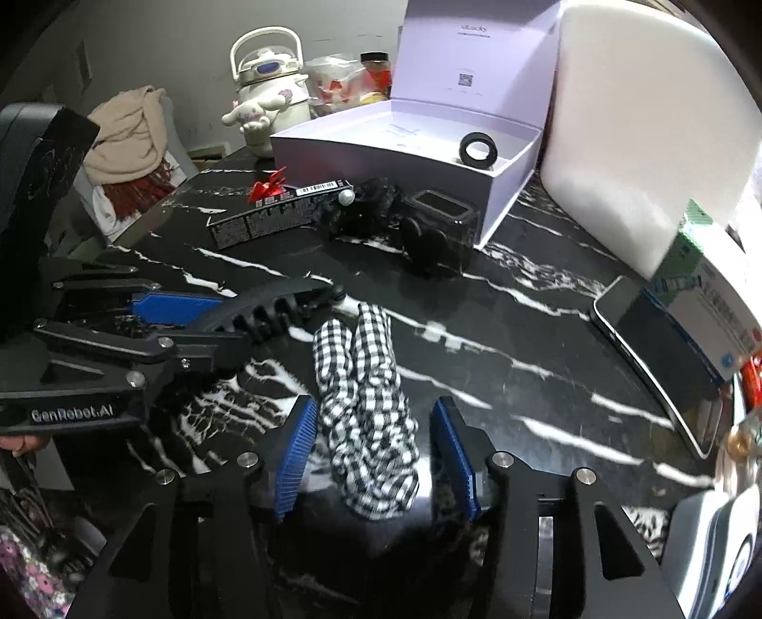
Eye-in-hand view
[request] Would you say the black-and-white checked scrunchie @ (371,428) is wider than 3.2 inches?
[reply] no
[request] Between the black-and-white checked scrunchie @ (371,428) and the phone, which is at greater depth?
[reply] the phone
